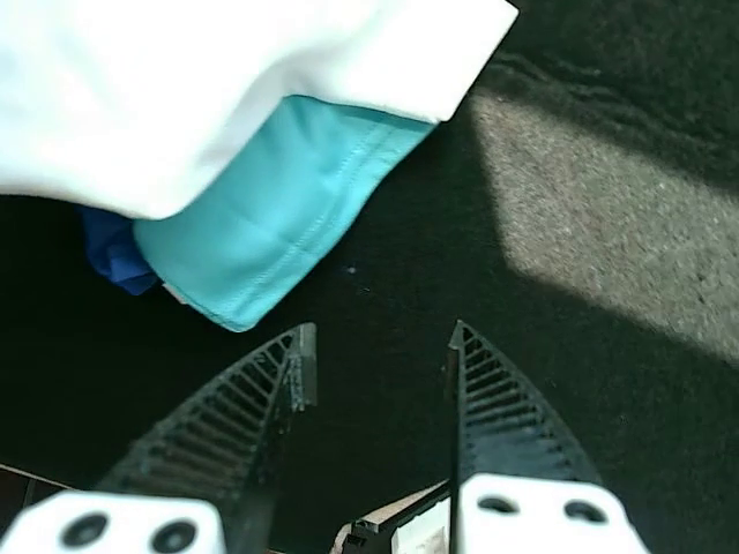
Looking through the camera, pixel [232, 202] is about twenty-one centimetres away.
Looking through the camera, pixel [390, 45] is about twenty-one centimetres away.
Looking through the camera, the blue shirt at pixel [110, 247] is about twenty-three centimetres away.
